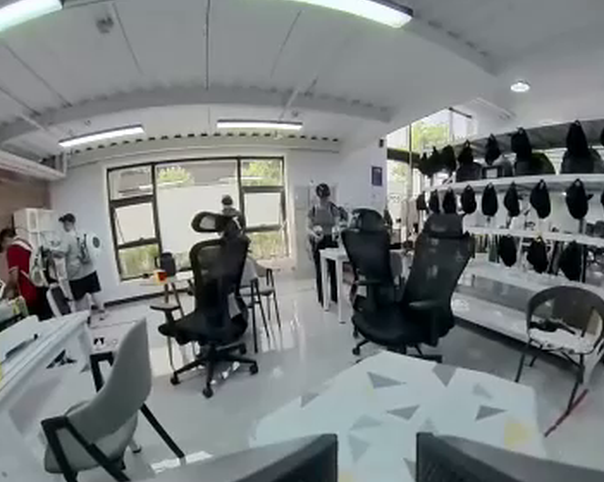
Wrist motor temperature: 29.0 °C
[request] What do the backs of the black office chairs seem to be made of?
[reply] They seem to be made of black mesh.
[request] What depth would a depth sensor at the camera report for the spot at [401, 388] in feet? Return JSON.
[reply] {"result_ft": 1.6}
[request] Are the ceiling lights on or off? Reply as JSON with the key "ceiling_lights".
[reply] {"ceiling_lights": "on"}
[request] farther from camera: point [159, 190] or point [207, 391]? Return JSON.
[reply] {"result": "point [159, 190]"}
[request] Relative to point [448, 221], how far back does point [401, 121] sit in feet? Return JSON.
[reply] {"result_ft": 7.3}
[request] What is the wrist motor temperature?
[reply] 29.0 °C
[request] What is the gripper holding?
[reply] Nothing that can be seen
